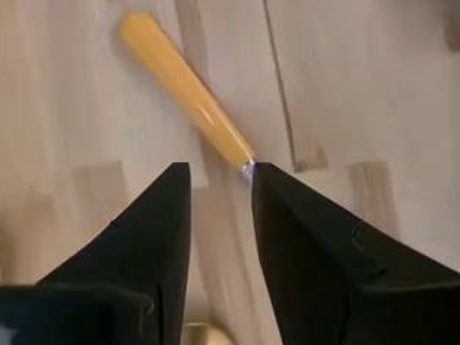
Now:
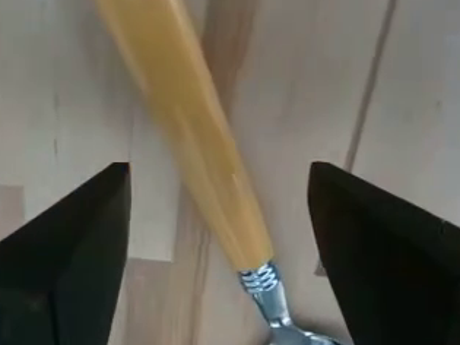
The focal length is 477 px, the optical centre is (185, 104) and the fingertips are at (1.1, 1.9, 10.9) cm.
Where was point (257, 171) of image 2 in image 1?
[234, 112]
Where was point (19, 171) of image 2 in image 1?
[116, 152]
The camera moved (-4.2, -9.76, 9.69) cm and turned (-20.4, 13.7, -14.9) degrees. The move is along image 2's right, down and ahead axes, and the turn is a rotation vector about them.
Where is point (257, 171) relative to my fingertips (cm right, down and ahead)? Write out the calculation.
In image 1: (234, 112)
Lens distortion: small
Corrected for the turn = (234, 112) rotated by (20.4, -13.7, 14.9) degrees = (138, -66)
Shift in y = -66 − 171 = -237 px
Pixels from centre = -66 − 104 = -170 px
Depth = (focal length × move down − pixels from centre × move ahead) / shift = (477 × (-9.76) − (-170) × 9.69) / (-237) = (-4655.52 − (-1647.3)) / (-237) = -3008.22 / (-237) = 12.7 cm
Right of the camera = (x − centre x) × depth / focal length = (257 − 185) × 12.7 / 477 = 1.9 cm
Down from the camera = (y − centre y) × depth / focal length = (171 − 104) × 12.7 / 477 = 1.8 cm
Offset = (right, down, depth) − fingertips = (1.9, 1.8, 12.7) − (1.1, 1.9, 10.9) = (0.8, -0.1, 1.8) cm
Would closing now pinch that exact spot? no
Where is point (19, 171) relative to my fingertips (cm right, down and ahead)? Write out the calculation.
In image 1: (116, 152)
Lens distortion: small
Corrected for the turn = (116, 152) rotated by (20.4, -13.7, 14.9) degrees = (0, -60)
Shift in y = -60 − 171 = -231 px
Pixels from centre = -60 − 104 = -164 px
Depth = (focal length × move down − pixels from centre × move ahead) / shift = (477 × (-9.76) − (-164) × 9.69) / (-231) = (-4655.52 − (-1589.16)) / (-231) = -3066.36 / (-231) = 13.3 cm
Right of the camera = (x − centre x) × depth / focal length = (19 − 185) × 13.3 / 477 = -4.6 cm
Down from the camera = (y − centre y) × depth / focal length = (171 − 104) × 13.3 / 477 = 1.9 cm
Offset = (right, down, depth) − fingertips = (-4.6, 1.9, 13.3) − (1.1, 1.9, 10.9) = (-5.7, 0.0, 2.4) cm
Would closing now pinch that exact spot? no
